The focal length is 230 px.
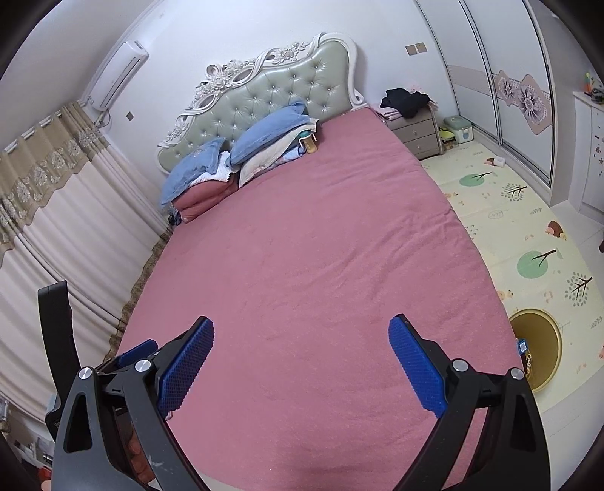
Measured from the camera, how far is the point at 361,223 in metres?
0.743

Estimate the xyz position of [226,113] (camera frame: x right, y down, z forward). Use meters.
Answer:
(-0.639, -1.205, 1.664)

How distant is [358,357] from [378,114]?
1.687 metres

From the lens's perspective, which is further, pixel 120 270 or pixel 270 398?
pixel 120 270

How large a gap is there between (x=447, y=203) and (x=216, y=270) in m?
0.989

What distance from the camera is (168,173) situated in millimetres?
2098

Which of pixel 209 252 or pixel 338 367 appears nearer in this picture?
pixel 338 367

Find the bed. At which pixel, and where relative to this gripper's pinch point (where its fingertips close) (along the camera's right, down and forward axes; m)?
(321,246), offset (0.067, -0.063, 0.642)

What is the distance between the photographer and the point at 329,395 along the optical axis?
1.441 ft

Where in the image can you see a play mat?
(529,227)

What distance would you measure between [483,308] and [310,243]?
0.584 meters

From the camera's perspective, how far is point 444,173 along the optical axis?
1385mm

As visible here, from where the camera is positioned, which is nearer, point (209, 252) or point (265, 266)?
point (265, 266)

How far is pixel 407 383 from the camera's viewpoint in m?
0.374

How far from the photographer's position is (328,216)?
2.802 ft

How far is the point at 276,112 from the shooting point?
1.475 m

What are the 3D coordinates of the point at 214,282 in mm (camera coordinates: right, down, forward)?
(-381, 126, 976)

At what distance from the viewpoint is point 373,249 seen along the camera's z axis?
645 millimetres

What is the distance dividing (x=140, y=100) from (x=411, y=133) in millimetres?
2558
